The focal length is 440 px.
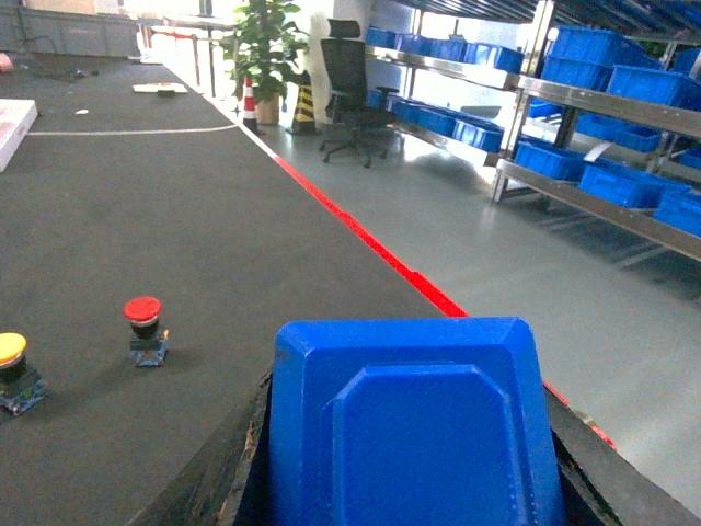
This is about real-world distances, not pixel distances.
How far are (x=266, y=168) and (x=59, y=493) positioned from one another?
908 mm

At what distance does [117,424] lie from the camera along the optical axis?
0.442m

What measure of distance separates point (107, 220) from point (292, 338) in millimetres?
897

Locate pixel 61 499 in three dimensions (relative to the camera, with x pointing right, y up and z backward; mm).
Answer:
(-252, -192, -375)

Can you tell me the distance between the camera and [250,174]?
3.634 feet

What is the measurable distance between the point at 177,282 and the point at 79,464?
32.0 cm

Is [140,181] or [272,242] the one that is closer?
[272,242]

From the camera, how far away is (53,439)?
0.420 metres

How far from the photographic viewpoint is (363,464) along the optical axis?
65 mm

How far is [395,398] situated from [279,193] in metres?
0.996

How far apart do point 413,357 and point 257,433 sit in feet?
0.093

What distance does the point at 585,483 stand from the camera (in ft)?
0.211

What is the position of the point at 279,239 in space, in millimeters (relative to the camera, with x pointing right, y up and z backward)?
(-149, 64, -836)

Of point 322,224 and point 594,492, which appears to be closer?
point 594,492

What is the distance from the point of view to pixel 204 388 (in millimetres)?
494

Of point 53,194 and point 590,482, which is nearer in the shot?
point 590,482

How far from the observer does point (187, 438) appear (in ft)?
1.436

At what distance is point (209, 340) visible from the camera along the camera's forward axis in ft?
1.855

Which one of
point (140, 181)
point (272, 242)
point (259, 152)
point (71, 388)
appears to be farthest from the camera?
point (259, 152)

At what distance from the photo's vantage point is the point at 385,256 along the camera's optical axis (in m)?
0.815

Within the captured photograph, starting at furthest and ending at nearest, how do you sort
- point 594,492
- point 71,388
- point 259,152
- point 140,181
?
point 259,152, point 140,181, point 71,388, point 594,492

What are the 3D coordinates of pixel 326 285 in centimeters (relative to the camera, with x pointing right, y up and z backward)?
(-5.1, -2.0, -71.2)

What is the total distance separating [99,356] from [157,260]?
9.60 inches
